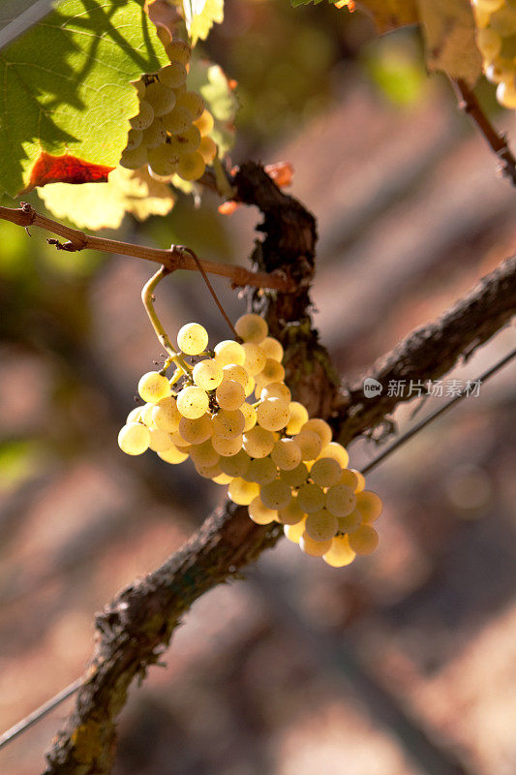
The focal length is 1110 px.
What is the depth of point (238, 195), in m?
0.592
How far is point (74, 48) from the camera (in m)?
0.461
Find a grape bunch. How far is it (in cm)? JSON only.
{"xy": [256, 440], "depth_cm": 49.6}
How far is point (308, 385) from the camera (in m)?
0.586
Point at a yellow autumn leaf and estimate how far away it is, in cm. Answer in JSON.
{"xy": [108, 199], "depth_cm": 58.3}
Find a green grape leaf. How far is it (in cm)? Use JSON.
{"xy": [216, 100], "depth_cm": 60.0}
